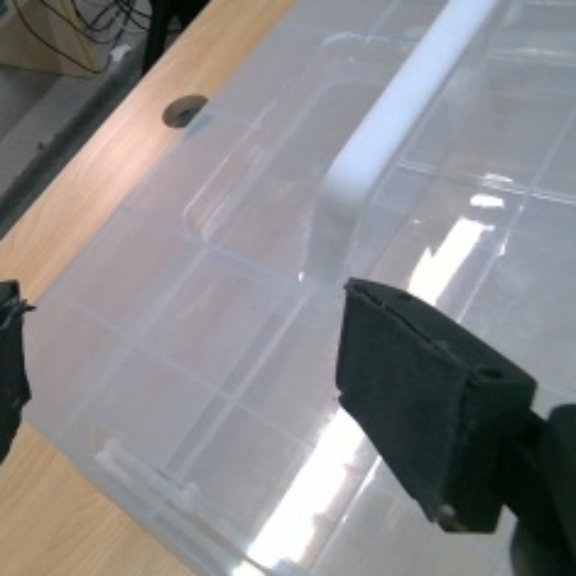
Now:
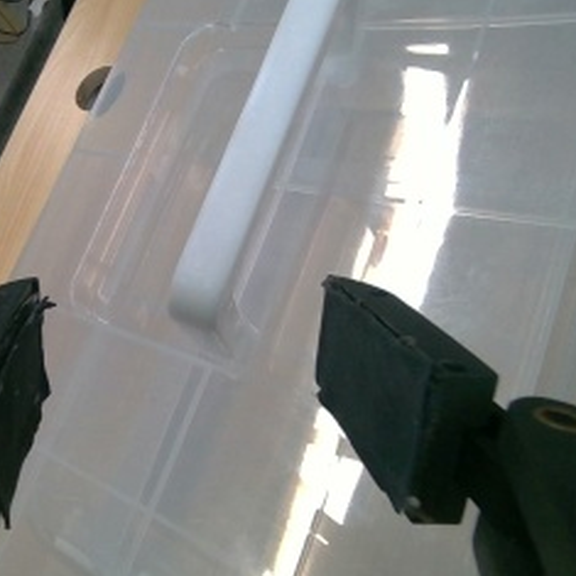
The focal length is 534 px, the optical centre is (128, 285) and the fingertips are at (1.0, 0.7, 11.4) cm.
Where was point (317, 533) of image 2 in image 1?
[344, 519]
